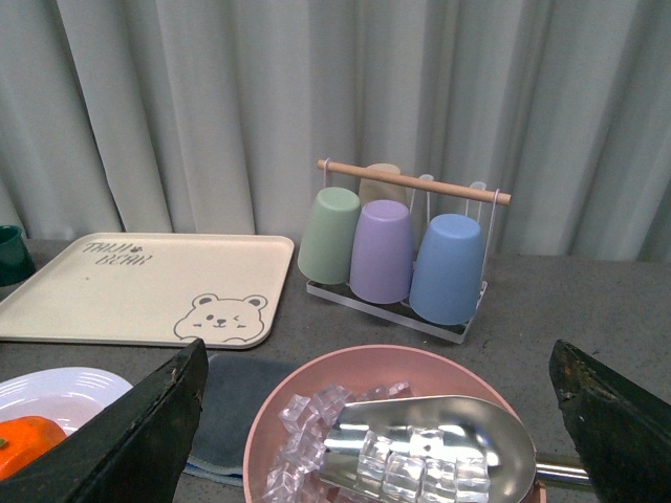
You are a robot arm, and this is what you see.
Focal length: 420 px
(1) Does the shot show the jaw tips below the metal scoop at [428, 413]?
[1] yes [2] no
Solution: 2
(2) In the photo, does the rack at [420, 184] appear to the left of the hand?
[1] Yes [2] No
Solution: 2
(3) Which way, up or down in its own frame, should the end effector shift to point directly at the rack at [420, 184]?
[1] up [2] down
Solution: 2
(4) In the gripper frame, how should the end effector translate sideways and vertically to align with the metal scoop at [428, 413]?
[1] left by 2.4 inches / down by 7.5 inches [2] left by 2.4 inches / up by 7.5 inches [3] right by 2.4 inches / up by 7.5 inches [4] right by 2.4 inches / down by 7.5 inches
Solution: 4
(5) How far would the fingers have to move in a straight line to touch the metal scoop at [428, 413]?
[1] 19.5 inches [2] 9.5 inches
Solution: 2
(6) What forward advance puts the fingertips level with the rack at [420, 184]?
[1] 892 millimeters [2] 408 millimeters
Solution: 2
